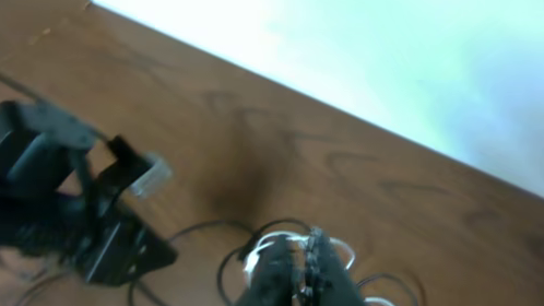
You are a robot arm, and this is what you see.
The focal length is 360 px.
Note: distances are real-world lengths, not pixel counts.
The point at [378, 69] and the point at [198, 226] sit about 39 cm from each other.
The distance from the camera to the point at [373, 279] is 52 cm.
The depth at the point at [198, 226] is 60 cm.
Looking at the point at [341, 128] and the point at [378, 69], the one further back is the point at [341, 128].
